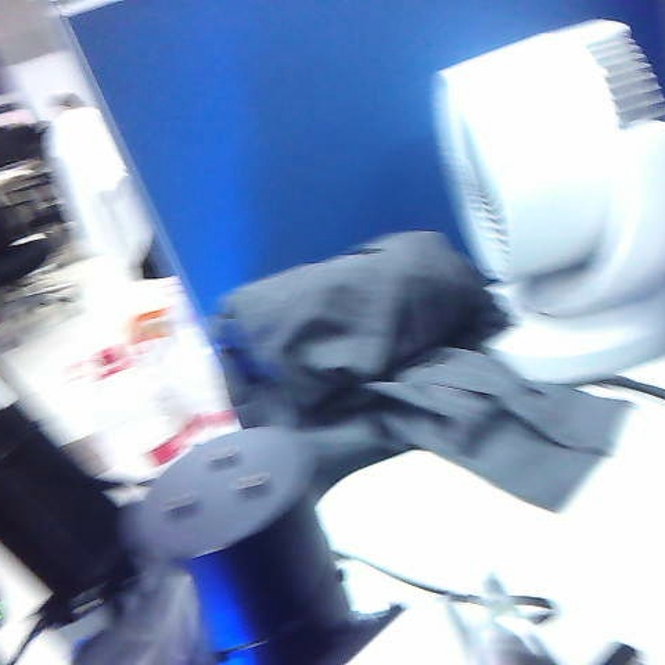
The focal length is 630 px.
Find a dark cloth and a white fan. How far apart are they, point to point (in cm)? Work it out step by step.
Dark cloth: at (351, 349), depth ≈ 49.9 cm
White fan: at (572, 176), depth ≈ 47.2 cm
Gap across the image ≈ 21.2 cm
Depth gap = 49.9 − 47.2 = 2.7 cm
Straight-line distance = √(gap across the image² + depth gap²) = √(21.2² + 2.7²) = 21.4 cm
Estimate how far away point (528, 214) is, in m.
0.488
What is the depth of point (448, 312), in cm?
54.2
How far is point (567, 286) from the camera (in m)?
0.579
